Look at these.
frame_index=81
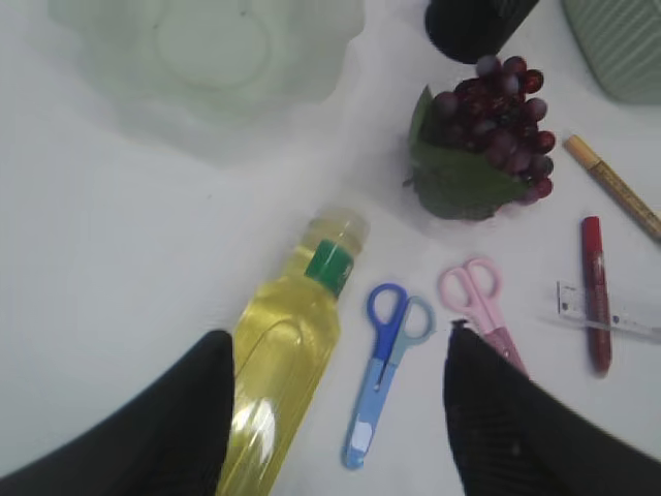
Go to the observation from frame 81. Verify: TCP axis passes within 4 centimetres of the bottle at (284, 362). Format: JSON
{"result": false}

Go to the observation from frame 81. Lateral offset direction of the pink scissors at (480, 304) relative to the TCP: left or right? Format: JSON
{"result": "right"}

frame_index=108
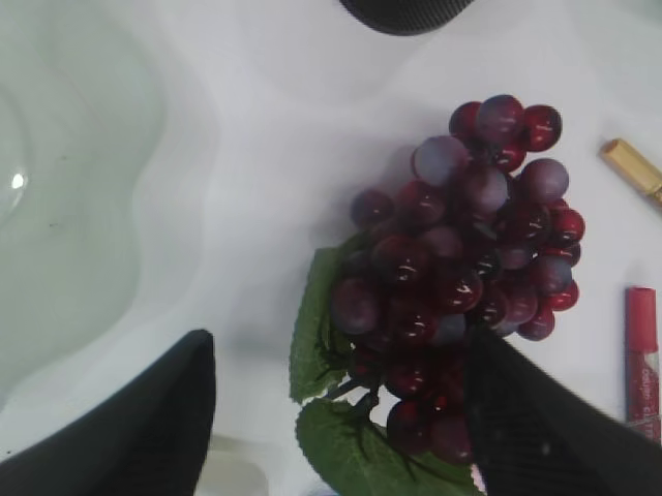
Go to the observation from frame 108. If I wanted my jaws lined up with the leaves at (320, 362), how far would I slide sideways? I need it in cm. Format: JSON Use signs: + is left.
{"left_cm": 0.7}

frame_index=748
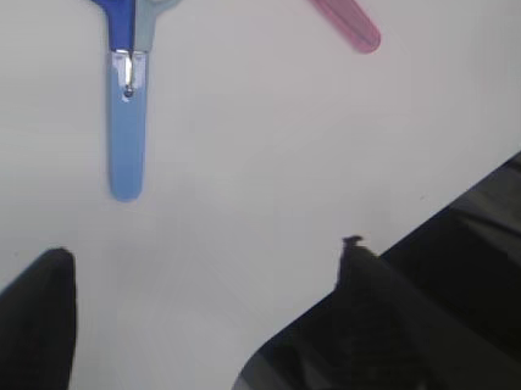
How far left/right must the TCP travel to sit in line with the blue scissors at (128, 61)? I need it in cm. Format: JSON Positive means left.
{"left_cm": 3.3}

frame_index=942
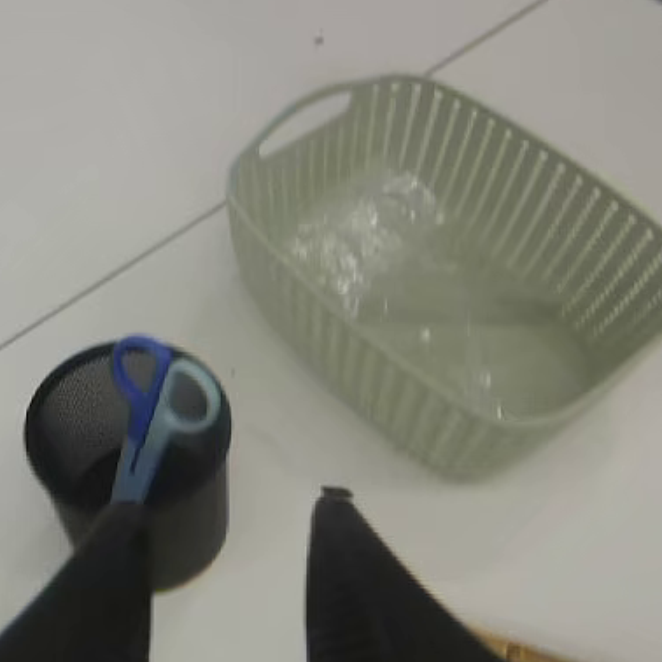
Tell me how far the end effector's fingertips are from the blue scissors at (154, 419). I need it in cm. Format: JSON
{"result_cm": 23.3}

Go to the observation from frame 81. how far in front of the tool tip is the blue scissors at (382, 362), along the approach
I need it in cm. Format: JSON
{"result_cm": 19.2}

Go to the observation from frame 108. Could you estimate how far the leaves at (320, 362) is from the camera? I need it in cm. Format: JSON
{"result_cm": 18.2}

